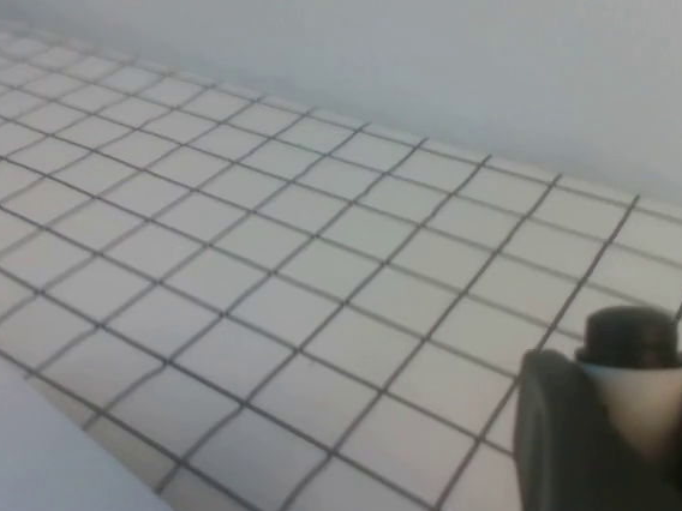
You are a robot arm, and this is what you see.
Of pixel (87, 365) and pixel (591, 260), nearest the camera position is pixel (87, 365).
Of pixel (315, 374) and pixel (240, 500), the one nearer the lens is pixel (240, 500).
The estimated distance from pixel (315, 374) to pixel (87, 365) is eleven centimetres.
